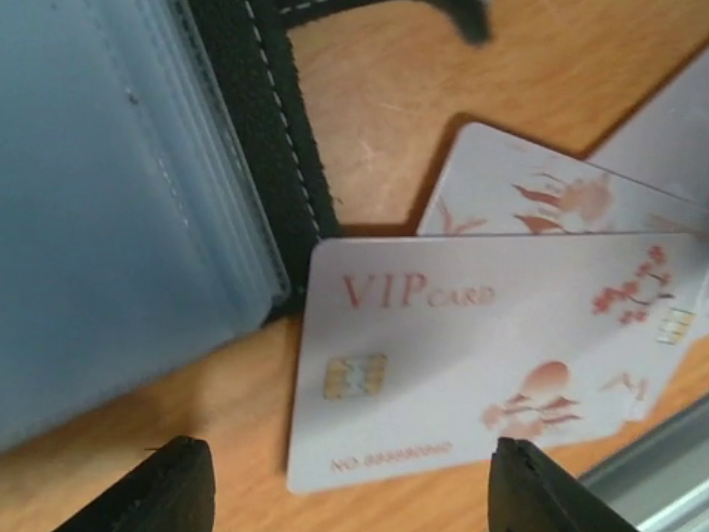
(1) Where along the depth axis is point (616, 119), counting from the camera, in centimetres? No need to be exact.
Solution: 11 cm
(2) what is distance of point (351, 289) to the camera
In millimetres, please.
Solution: 101 mm
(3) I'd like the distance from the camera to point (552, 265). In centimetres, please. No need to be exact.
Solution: 11 cm
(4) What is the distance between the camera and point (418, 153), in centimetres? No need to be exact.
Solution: 10 cm
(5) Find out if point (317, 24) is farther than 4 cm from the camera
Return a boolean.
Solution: True
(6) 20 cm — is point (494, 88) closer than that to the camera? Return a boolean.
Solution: True
